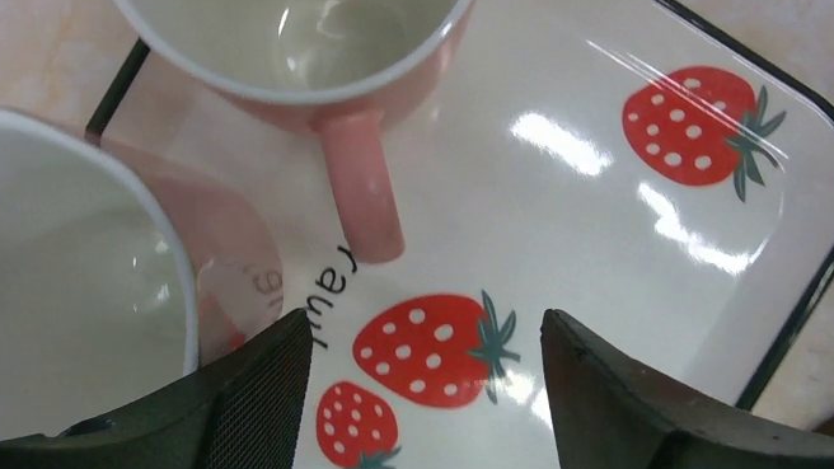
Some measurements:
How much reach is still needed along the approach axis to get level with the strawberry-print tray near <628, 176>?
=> 3.2 inches
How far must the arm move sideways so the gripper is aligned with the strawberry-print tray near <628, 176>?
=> right by 3.2 inches
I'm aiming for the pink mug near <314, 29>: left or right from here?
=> left
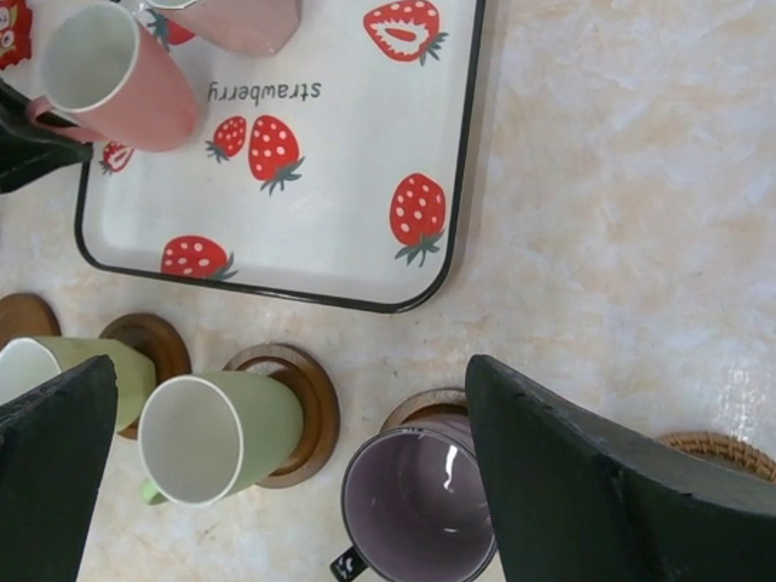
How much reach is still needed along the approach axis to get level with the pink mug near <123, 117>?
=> 11.8 inches
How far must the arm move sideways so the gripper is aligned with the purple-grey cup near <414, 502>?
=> right by 3.0 inches
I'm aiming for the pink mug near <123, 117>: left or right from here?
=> left
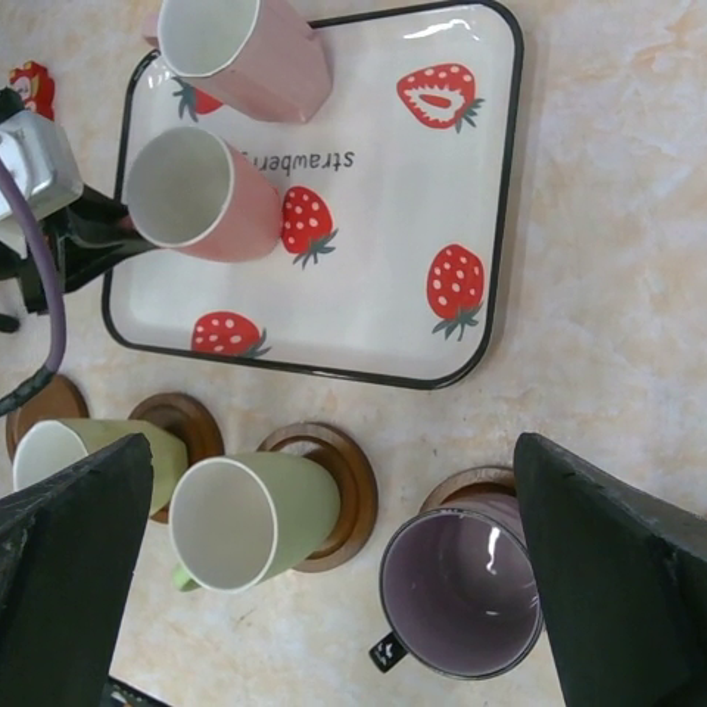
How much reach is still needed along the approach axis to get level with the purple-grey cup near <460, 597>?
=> 2.6 inches
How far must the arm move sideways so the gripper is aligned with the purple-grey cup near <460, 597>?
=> right by 3.0 inches
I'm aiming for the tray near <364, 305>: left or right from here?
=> right
